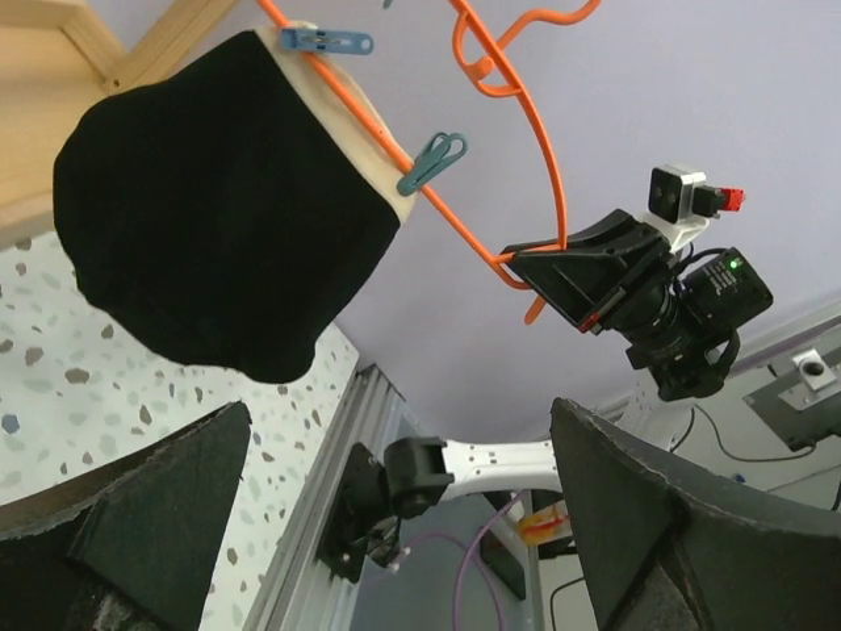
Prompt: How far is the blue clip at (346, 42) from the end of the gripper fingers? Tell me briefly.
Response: 25.6 centimeters.

